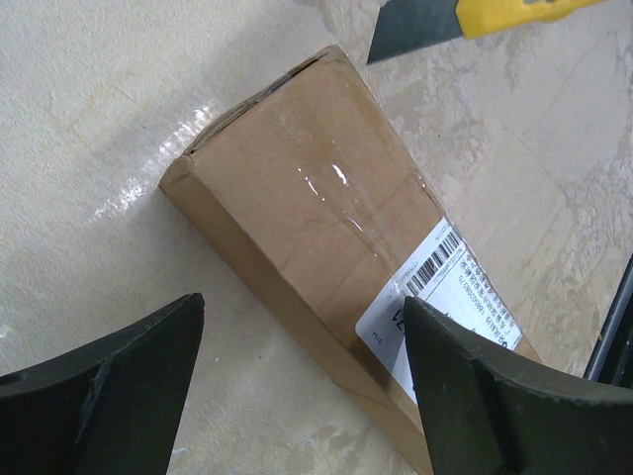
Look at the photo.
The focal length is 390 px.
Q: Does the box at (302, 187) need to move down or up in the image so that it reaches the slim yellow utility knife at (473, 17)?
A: up
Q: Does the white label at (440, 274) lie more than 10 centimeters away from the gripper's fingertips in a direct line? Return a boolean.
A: false
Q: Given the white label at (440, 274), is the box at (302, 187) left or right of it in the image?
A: left
